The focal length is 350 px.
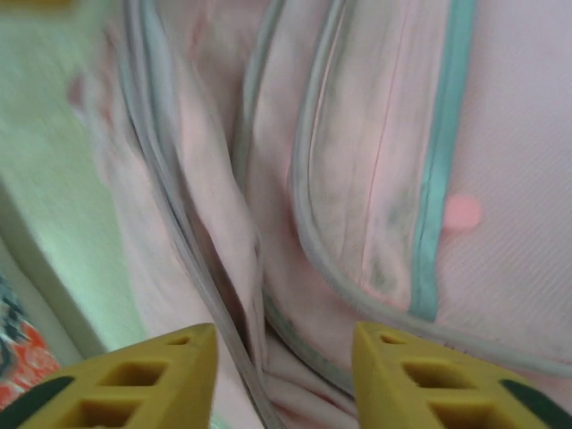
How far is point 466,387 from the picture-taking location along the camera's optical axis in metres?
0.065

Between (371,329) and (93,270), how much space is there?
159 millimetres

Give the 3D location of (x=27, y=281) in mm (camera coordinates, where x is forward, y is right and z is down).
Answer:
(176, -130, 35)

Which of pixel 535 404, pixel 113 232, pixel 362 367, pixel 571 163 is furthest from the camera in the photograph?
pixel 113 232

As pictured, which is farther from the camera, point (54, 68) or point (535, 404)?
point (54, 68)

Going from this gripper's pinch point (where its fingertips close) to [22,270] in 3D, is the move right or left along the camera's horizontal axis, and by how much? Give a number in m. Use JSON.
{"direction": "left", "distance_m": 0.139}

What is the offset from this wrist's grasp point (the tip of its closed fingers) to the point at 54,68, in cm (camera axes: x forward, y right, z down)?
(12.2, -14.2, -12.3)

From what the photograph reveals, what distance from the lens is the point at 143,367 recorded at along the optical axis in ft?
0.238

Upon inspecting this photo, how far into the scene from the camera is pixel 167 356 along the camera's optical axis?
72 mm

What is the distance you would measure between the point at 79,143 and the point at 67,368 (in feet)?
0.563

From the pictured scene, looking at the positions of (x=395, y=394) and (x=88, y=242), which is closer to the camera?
(x=395, y=394)

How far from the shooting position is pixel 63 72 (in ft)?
0.706

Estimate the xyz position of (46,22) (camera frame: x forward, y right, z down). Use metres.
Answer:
(0.223, -0.152, -0.121)

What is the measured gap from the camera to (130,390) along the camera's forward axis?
61mm

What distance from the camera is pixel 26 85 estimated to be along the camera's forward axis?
212 mm

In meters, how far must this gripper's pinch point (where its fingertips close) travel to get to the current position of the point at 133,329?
0.119

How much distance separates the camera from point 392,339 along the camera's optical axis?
82 millimetres

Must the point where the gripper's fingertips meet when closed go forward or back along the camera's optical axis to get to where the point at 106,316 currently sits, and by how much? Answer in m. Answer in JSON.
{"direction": "forward", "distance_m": 0.087}

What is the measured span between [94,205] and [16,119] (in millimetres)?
74

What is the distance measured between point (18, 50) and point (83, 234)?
0.424 feet

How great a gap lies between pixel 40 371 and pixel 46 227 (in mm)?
76

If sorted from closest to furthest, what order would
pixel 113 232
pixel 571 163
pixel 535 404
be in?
pixel 535 404
pixel 571 163
pixel 113 232

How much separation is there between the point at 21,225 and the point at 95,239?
4.1 centimetres

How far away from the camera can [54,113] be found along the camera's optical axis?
0.208 meters

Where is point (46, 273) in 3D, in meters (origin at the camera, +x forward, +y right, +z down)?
(0.185, -0.126, 0.033)

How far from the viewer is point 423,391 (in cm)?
6.1
